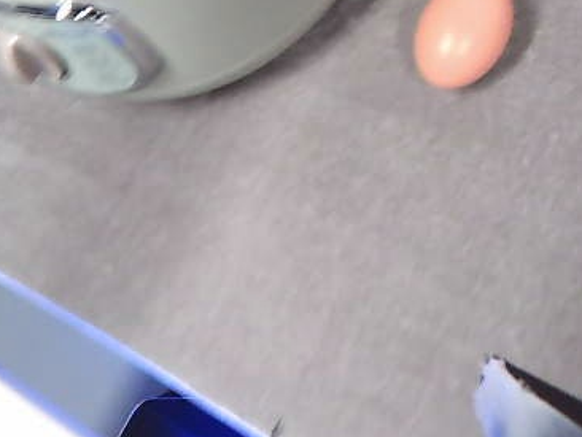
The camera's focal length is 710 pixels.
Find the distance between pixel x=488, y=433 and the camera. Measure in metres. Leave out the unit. 0.129
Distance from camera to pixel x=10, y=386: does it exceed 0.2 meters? yes
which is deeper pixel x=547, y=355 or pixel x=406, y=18 pixel x=406, y=18
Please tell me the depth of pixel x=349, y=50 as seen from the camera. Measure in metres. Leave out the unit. 0.402
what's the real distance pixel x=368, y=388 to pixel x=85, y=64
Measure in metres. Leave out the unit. 0.209
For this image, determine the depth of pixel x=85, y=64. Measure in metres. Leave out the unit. 0.348
